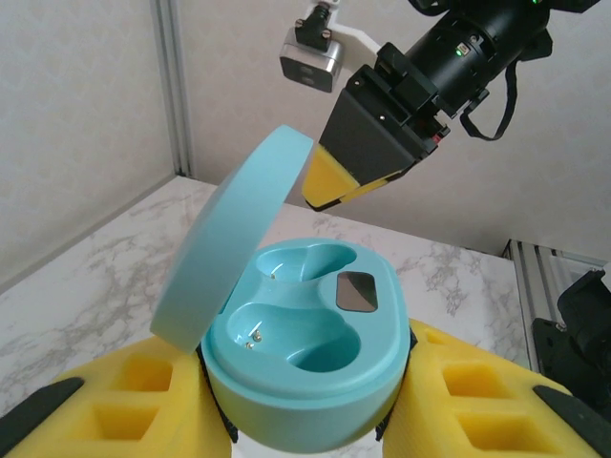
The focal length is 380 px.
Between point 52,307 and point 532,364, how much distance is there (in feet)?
2.119

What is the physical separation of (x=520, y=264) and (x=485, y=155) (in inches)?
8.03

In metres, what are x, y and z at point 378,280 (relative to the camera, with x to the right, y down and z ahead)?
(0.019, 0.013, 0.092)

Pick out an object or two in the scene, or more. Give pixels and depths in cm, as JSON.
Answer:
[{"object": "open teal charging case", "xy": [304, 355], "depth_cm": 7.8}]

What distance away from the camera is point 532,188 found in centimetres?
65.9

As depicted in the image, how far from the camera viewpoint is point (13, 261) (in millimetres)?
569

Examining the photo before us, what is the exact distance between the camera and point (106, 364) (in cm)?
6.8

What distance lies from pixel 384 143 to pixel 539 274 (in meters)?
0.569

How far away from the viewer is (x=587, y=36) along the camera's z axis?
1.728 feet

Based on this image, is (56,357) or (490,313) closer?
(56,357)

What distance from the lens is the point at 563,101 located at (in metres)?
0.575

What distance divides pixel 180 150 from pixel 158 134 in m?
0.073

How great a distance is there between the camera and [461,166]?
2.242 feet

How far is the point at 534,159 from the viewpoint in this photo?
2.079ft

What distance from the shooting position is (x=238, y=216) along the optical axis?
0.062 metres

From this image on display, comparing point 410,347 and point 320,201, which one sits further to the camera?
point 320,201

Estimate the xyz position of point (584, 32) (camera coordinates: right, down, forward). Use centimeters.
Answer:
(39.9, -27.7, 52.6)

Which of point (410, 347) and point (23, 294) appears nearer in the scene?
point (410, 347)
